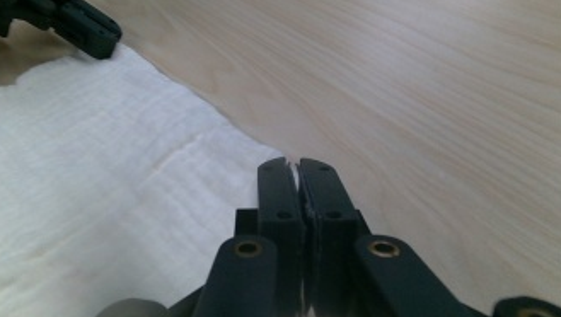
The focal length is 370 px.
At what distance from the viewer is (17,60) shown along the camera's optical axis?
287 mm

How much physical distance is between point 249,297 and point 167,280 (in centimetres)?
11.5

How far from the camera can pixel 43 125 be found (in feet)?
0.76

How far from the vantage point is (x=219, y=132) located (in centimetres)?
21.2

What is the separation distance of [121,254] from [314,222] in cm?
12.4

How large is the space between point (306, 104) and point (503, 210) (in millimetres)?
113

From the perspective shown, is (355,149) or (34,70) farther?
(34,70)

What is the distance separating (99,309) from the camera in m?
0.15

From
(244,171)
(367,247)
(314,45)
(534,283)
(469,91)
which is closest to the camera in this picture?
(367,247)

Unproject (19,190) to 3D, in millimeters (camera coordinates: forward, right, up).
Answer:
(198, -146, -18)

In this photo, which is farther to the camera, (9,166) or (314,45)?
(314,45)

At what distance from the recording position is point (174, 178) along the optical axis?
0.19 meters

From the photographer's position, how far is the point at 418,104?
0.698ft

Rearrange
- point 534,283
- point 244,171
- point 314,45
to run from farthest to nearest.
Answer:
1. point 314,45
2. point 244,171
3. point 534,283

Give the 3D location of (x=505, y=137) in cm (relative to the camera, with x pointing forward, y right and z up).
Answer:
(19.3, 11.3, 1.1)

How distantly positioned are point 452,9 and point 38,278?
0.30 m

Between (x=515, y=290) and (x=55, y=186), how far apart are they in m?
0.22

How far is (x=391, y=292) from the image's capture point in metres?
0.06

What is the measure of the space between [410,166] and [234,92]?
0.11 meters

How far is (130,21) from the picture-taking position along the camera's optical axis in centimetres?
30.6

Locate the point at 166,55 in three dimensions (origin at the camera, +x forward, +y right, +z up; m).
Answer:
(0.267, -0.083, 0.075)

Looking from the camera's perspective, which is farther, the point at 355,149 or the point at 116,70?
the point at 116,70

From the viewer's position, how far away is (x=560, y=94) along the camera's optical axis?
0.21 meters
